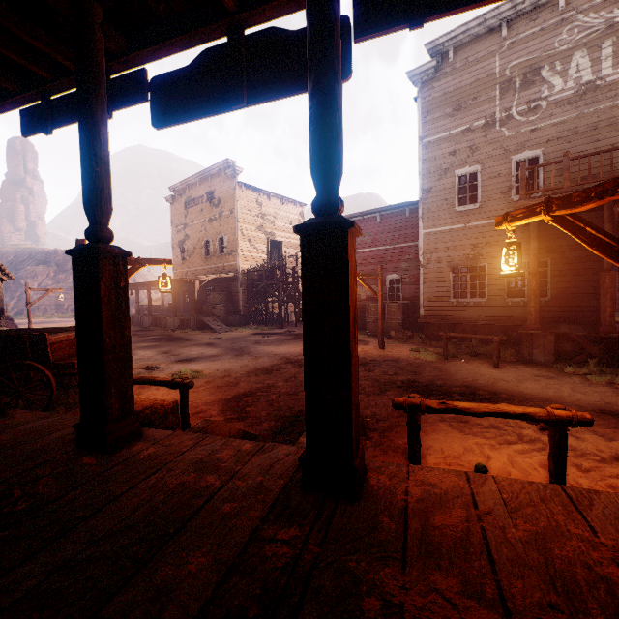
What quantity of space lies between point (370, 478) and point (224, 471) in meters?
1.00

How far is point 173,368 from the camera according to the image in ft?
32.7

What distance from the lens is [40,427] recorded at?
2.99 metres

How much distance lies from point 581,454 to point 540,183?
1083 centimetres

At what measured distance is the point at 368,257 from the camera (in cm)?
1909

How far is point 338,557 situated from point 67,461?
7.21ft

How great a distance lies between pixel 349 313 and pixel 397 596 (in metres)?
1.27

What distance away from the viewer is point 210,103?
291 cm

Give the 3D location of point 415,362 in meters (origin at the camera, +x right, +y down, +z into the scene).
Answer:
(3.43, 1.71, 10.03)

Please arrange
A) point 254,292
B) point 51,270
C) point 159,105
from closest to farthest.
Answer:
point 159,105, point 254,292, point 51,270

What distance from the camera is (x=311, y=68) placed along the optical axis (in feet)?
6.15

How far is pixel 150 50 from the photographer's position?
2992 mm

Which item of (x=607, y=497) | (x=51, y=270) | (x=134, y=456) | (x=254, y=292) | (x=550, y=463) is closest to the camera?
(x=607, y=497)

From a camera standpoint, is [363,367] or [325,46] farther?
[363,367]

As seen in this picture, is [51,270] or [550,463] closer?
[550,463]

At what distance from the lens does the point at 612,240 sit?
102 inches

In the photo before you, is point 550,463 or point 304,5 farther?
point 550,463

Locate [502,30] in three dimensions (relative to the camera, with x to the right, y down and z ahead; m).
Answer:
(7.35, -10.63, 11.79)

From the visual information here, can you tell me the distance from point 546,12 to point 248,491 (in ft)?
56.6

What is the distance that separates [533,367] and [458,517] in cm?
925

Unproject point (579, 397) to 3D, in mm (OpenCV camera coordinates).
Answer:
(5500, 1801, 6297)

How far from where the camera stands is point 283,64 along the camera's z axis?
266 cm

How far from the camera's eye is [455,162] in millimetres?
13109
